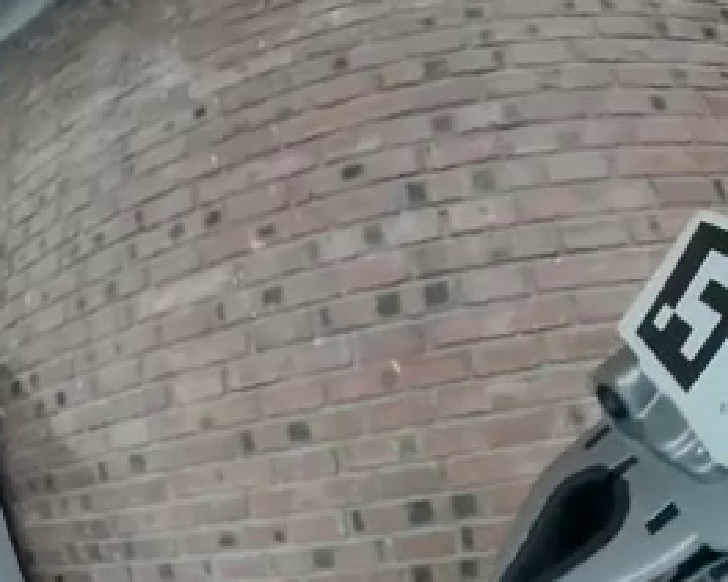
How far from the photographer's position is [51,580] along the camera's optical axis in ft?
2.513

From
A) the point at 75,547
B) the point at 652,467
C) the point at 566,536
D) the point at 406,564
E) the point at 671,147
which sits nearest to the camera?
the point at 652,467

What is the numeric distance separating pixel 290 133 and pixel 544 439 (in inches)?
28.16

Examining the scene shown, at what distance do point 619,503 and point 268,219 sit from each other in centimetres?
74.6

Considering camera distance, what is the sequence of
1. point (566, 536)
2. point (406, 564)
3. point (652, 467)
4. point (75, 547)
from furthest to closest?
point (75, 547), point (406, 564), point (566, 536), point (652, 467)

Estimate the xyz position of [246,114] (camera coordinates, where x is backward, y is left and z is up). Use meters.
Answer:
(-0.853, 0.227, 0.355)

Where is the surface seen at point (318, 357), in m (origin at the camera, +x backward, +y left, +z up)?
(-0.721, 0.080, -0.111)

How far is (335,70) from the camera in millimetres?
833

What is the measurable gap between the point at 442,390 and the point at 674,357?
1.837 ft

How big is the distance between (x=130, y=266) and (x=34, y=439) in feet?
1.620

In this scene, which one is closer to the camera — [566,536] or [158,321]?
[566,536]

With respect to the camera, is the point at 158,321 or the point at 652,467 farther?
the point at 158,321

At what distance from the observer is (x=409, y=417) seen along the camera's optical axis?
0.667 metres

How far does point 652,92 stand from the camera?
709mm

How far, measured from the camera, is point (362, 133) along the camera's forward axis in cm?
79.1

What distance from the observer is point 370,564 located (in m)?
0.623

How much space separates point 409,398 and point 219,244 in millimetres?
457

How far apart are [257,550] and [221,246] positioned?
58.0 cm

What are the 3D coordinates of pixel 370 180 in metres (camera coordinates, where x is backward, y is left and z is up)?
(-0.768, -0.011, 0.194)

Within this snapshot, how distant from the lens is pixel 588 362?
0.628 meters

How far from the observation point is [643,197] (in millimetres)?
670

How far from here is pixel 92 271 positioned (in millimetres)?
868
